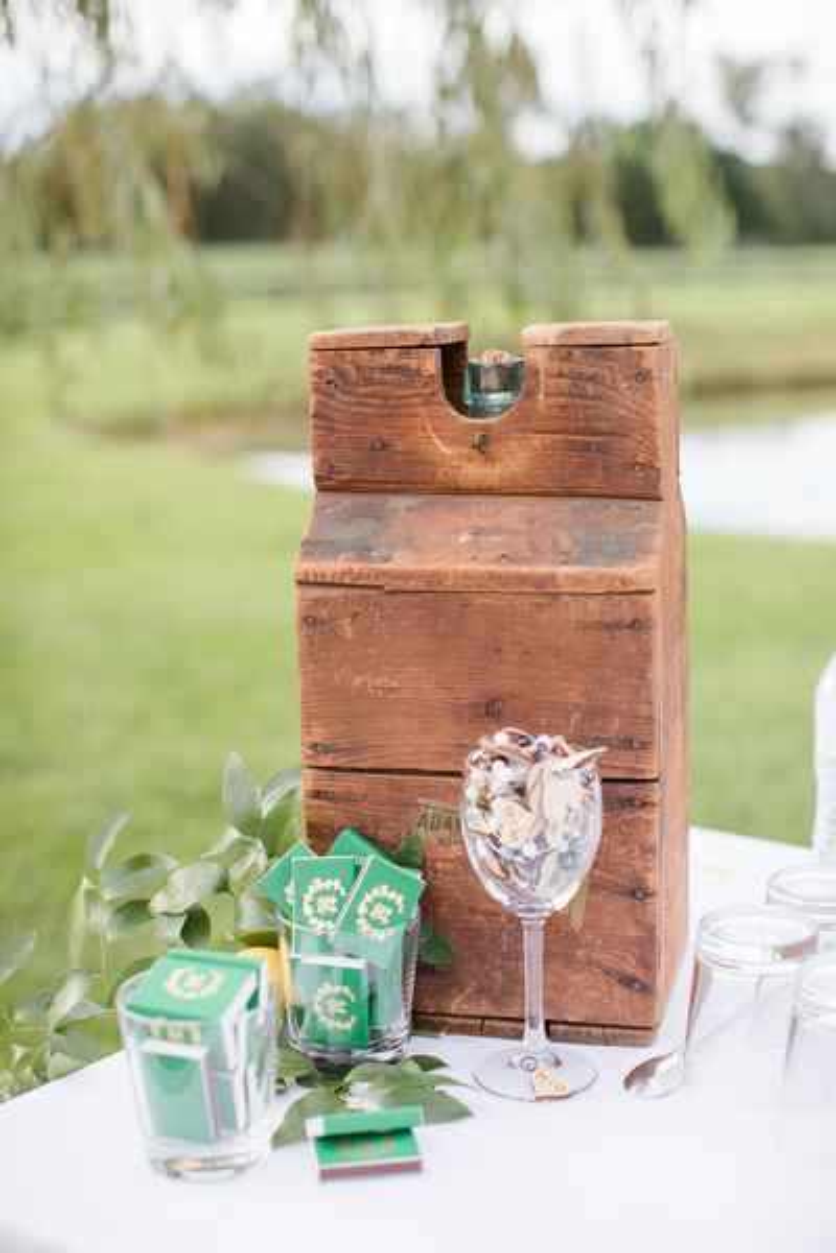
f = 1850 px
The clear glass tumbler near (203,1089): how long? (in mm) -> 108
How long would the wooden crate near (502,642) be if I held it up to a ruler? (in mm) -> 410
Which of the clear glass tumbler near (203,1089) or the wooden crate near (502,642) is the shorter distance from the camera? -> clear glass tumbler
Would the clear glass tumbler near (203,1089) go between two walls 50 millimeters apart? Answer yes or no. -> no
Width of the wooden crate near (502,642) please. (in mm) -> 221
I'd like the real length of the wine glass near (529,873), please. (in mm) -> 188
